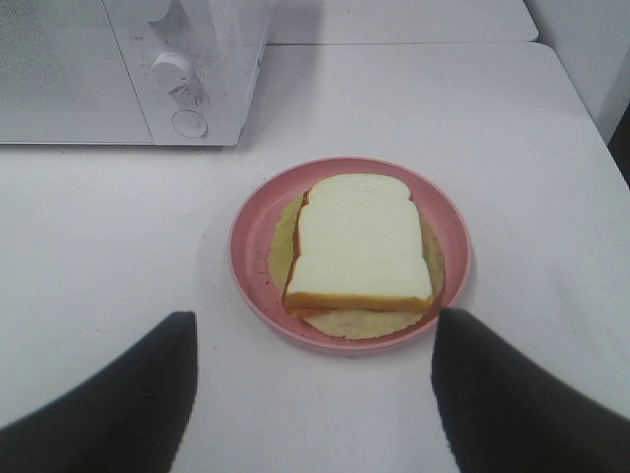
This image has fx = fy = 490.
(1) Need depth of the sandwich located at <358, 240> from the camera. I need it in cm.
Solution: 39.8 centimeters
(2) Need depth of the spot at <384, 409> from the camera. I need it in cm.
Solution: 35.6 centimeters
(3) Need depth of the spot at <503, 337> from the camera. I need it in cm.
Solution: 39.2 centimeters
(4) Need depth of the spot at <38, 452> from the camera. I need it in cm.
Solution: 6.3 centimeters
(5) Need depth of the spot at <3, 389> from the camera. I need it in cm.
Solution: 37.7 centimeters
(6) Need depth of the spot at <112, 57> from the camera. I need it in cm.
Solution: 46.5 centimeters
